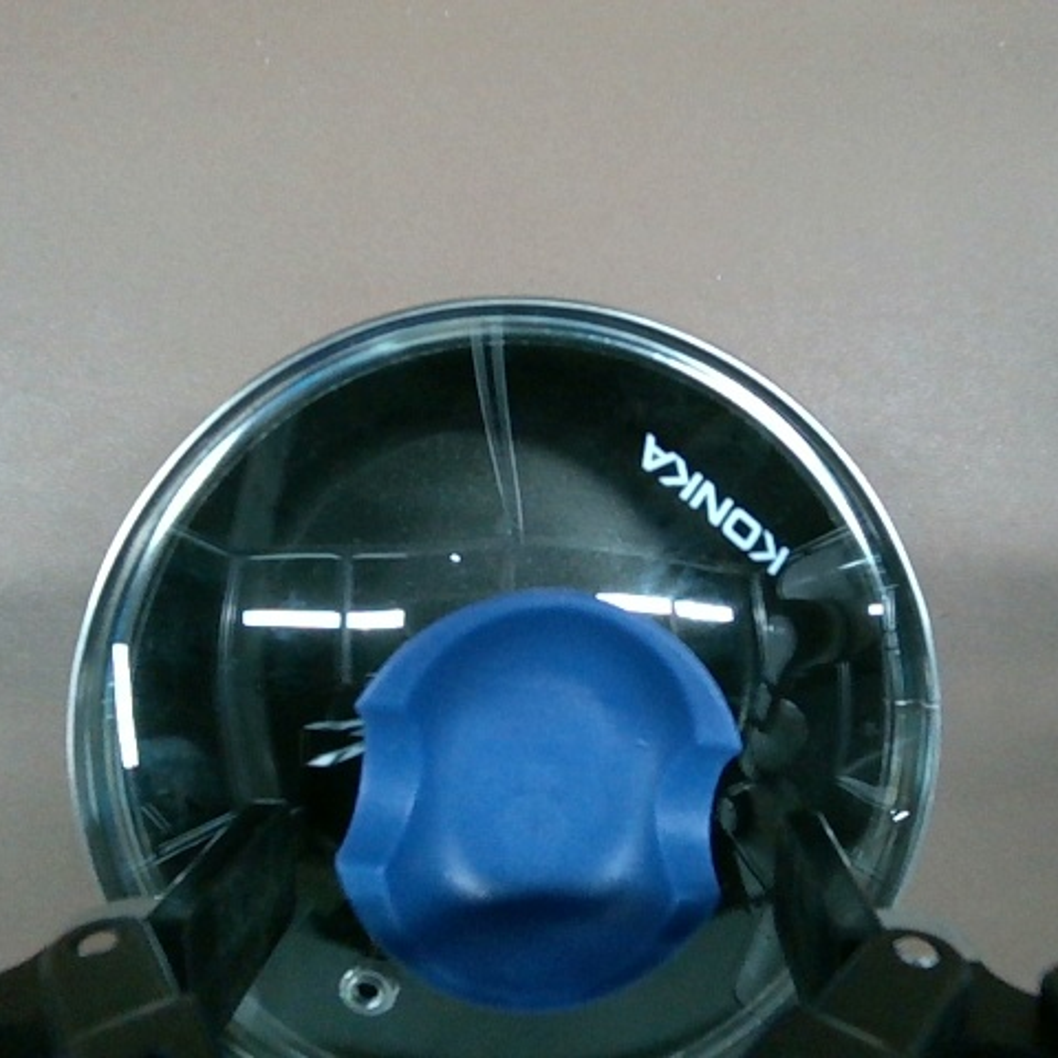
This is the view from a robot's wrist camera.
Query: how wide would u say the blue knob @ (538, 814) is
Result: 52 millimeters
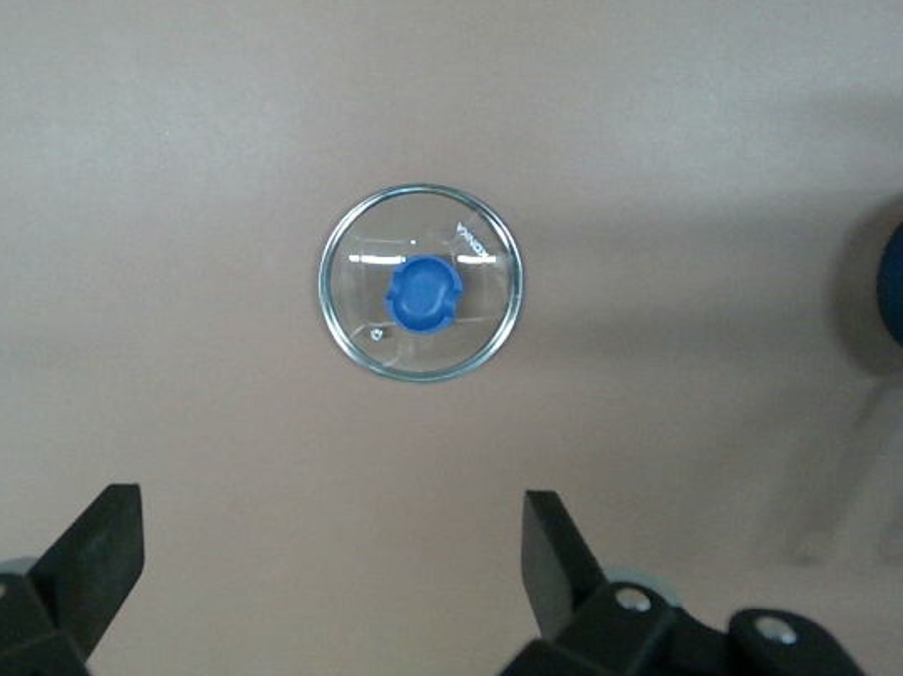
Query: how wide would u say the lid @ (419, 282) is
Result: 173 millimeters
